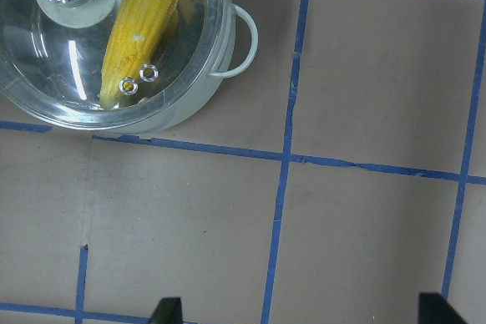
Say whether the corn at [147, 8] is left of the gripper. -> Yes.
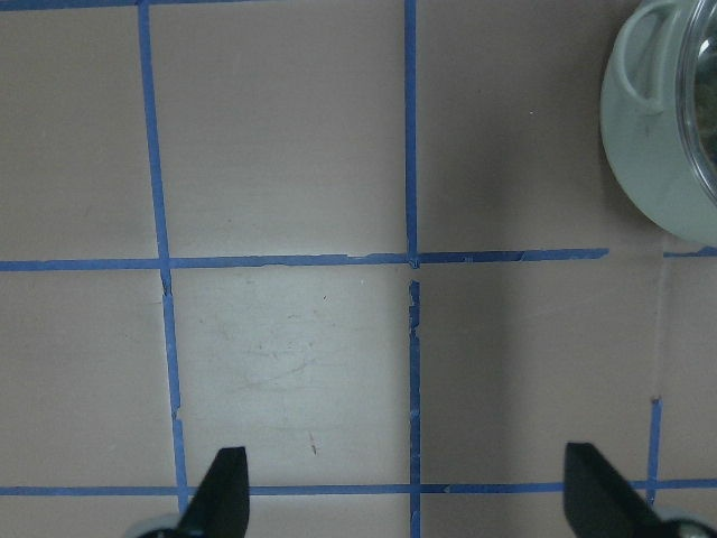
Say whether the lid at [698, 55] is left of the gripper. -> No.
